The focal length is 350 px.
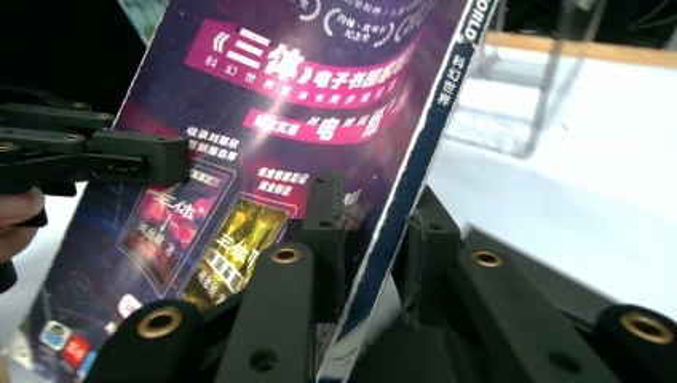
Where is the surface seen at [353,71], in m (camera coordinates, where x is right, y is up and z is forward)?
(0.008, 0.058, 0.167)

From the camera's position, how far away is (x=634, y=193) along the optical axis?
0.22m

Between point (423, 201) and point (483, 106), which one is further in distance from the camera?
point (483, 106)

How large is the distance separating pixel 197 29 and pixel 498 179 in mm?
219

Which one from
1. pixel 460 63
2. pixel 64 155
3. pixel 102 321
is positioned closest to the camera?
pixel 460 63

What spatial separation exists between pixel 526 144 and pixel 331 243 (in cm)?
24.5

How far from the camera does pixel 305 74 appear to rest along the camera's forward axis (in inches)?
6.82

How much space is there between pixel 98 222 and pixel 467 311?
192mm

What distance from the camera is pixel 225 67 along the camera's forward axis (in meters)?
0.17

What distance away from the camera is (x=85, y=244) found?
0.18 metres

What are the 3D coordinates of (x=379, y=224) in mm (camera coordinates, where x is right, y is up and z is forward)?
(10, -8, 84)

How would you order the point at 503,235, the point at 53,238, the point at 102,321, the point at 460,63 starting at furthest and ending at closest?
1. the point at 53,238
2. the point at 503,235
3. the point at 102,321
4. the point at 460,63

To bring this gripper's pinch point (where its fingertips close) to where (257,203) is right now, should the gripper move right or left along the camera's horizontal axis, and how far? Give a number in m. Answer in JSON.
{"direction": "left", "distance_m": 0.047}

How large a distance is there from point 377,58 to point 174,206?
0.405 feet

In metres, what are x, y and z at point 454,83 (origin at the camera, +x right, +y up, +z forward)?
(0.028, 0.026, 0.082)

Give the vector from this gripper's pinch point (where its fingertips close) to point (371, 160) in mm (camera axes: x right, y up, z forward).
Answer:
(3, 18, 16)

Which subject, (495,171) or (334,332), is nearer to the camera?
(334,332)

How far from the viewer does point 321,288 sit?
0.08 meters

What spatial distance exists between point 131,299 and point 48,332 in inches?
2.12

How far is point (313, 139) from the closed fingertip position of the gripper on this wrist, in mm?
66

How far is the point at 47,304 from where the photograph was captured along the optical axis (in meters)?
0.19

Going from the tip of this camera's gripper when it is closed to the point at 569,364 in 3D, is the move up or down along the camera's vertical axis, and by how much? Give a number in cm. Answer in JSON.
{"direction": "down", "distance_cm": 1.8}

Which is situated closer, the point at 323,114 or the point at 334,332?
the point at 334,332

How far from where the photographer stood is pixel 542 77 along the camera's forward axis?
0.33m

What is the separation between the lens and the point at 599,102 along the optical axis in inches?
11.41

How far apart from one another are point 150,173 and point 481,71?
32.2cm

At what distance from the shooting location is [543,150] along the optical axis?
0.869 ft
